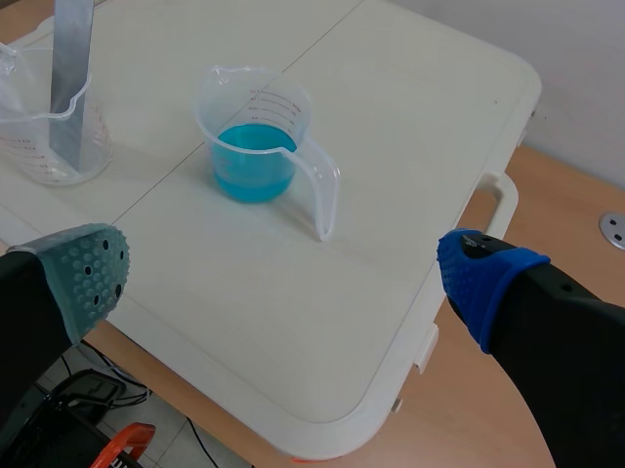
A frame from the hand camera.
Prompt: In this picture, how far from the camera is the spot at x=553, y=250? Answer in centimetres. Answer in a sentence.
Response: The spot at x=553, y=250 sits 62.6 cm from the camera.

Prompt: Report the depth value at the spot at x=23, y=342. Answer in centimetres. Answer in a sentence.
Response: The spot at x=23, y=342 appears at a camera distance of 7.8 cm.

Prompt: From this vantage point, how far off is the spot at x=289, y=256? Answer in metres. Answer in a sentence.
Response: The spot at x=289, y=256 is at a depth of 0.330 m.

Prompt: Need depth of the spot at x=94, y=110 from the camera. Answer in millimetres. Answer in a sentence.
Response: The spot at x=94, y=110 is at a depth of 316 mm.

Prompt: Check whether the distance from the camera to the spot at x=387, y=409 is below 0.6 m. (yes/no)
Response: yes

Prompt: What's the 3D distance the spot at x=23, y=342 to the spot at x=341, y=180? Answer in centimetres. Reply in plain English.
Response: Straight-line distance, the spot at x=23, y=342 to the spot at x=341, y=180: 31.8 cm.

